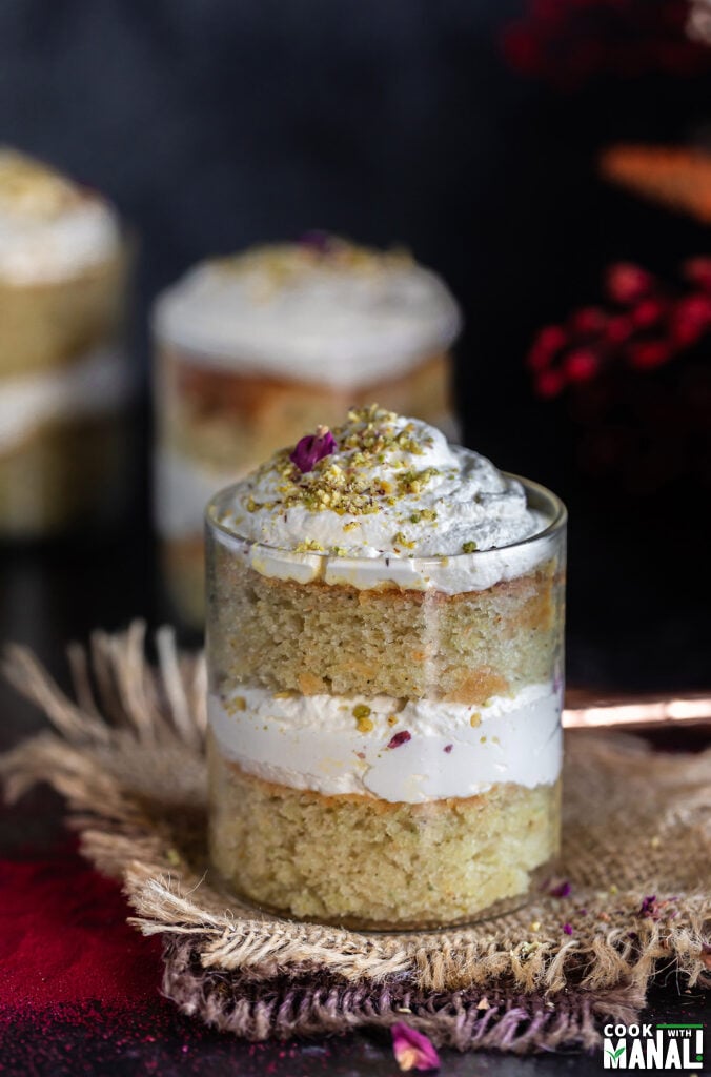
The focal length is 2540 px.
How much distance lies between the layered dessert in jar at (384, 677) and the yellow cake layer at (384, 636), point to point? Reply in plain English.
Close to 0.8 cm.
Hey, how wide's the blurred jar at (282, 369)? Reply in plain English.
About 8.3 cm.
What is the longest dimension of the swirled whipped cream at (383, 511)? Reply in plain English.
around 6.3 cm
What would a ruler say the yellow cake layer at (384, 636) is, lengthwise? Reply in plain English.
I make the yellow cake layer at (384, 636) about 6.6 cm.
